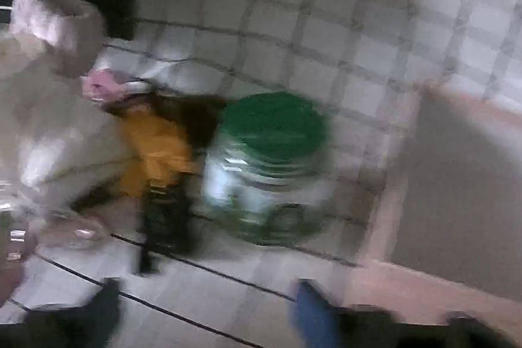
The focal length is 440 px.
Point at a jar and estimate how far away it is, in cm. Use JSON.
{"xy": [267, 182], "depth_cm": 25.0}
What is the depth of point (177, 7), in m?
0.403
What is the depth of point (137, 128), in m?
0.339
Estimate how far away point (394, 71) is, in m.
0.356
